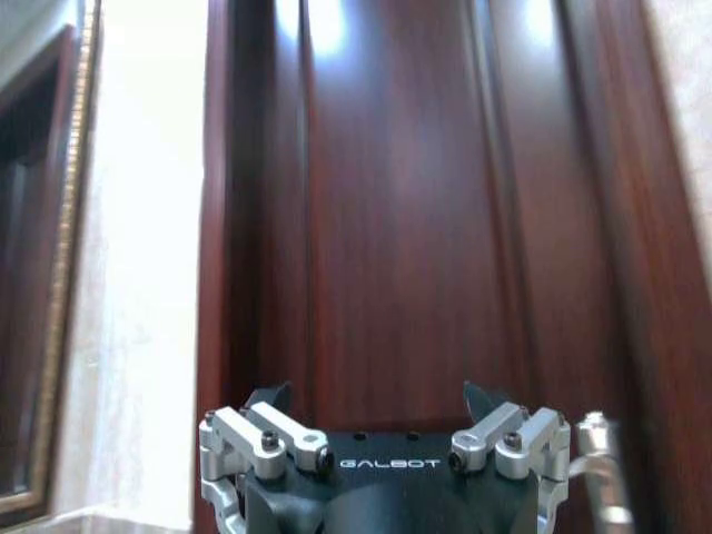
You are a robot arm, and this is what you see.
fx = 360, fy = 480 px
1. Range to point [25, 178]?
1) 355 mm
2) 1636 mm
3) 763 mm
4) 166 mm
2) 1636 mm
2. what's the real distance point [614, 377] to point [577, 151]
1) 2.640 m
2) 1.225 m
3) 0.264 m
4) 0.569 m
3) 0.264 m
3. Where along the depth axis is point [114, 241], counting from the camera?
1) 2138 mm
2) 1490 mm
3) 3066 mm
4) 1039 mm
4) 1039 mm
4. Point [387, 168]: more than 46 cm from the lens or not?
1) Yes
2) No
1) Yes
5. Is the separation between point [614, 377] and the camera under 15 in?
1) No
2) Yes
1) No
